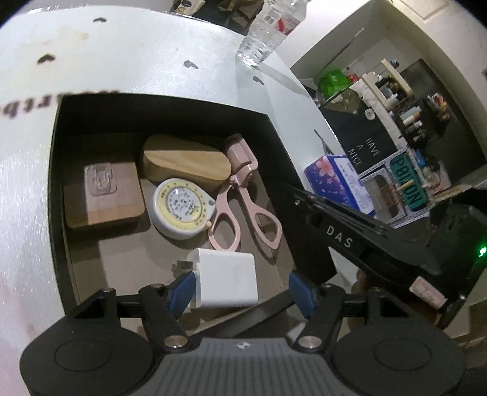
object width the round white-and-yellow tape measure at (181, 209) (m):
0.053
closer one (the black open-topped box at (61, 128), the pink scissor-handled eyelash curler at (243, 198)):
black open-topped box
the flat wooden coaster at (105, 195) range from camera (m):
0.147
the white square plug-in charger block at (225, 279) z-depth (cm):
16.8
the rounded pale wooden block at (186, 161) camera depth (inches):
7.5
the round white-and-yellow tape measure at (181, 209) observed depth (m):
0.179
